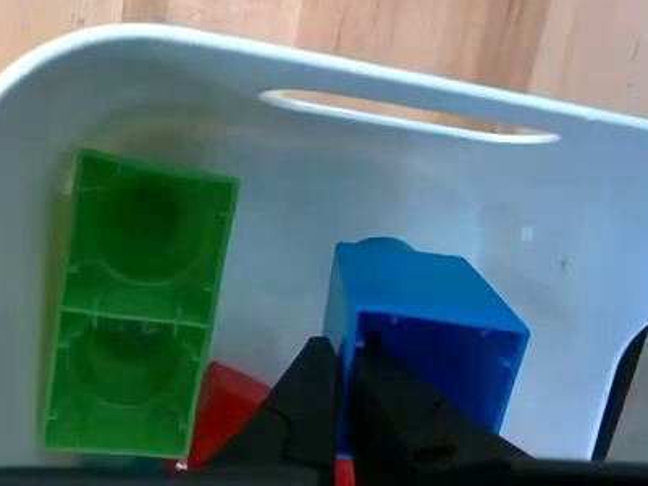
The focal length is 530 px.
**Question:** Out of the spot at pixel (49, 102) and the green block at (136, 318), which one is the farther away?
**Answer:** The green block at (136, 318), I'd say.

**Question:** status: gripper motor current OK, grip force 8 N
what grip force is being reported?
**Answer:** The reported grip force is 8 N.

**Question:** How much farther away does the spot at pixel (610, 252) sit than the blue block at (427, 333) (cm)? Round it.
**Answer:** 3 centimetres, approximately.

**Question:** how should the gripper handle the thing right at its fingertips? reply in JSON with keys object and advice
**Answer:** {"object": "hollow blue block", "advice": "pinch one of its walls with a finger inside the open end, grip gently, then lift straight up"}

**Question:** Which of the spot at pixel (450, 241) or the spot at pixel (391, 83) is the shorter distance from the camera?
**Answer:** The spot at pixel (391, 83).

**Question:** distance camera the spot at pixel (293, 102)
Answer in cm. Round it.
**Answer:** Roughly 14 centimetres.

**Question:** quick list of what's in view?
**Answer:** green block, blue block, red block, white bin, black gripper, wood surface

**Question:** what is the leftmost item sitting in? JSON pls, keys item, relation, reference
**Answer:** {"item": "green block", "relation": "in", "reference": "white bin"}

